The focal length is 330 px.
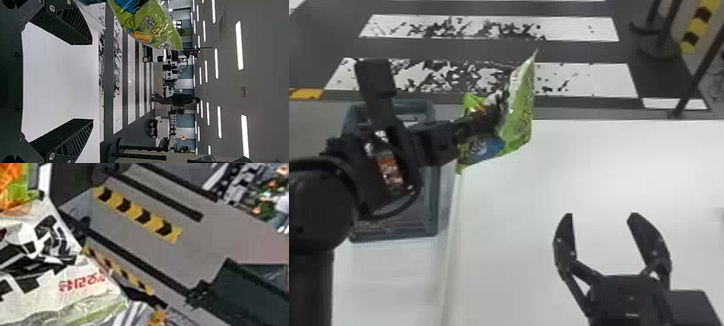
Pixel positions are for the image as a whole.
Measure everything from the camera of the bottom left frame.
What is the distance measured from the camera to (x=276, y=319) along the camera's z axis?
1611 mm

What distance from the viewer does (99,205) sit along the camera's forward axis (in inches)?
108.22

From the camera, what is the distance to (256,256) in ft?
8.570

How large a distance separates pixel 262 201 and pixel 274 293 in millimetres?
8920

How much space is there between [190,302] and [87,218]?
4.739 ft

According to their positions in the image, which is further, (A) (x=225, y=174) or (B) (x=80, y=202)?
(A) (x=225, y=174)

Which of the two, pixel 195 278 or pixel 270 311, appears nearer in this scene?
pixel 270 311

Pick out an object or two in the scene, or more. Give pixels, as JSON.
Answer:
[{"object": "snack bag", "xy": [27, 272]}]

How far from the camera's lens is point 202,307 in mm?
1647

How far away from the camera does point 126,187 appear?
2.711 meters

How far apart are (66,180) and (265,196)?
8.769 m

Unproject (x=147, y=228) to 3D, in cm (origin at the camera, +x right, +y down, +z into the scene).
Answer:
(1.4, -13.0, 255.5)

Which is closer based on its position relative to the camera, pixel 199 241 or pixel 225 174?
pixel 199 241

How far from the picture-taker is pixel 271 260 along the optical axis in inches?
103.16

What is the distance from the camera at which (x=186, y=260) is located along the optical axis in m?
2.563

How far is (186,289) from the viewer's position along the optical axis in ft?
5.523

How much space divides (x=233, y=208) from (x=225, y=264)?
1.451 meters

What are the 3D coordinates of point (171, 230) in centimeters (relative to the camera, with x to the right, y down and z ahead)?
(19.3, -10.4, 250.0)
